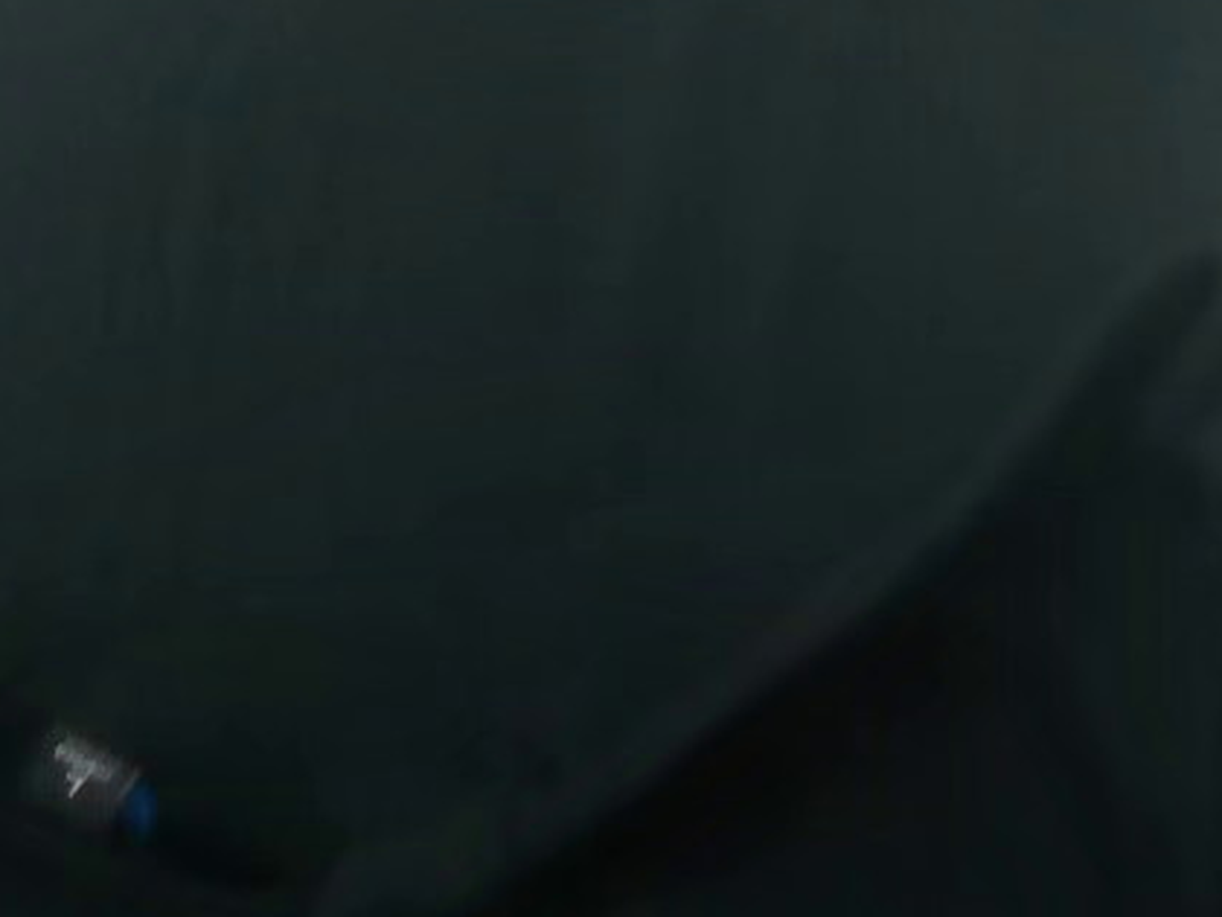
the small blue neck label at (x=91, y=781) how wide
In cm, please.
about 1.4cm
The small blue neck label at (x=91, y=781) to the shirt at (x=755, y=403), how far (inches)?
about 5.5in
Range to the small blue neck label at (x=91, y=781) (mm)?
about 323mm
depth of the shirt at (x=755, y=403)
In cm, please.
about 32.3cm
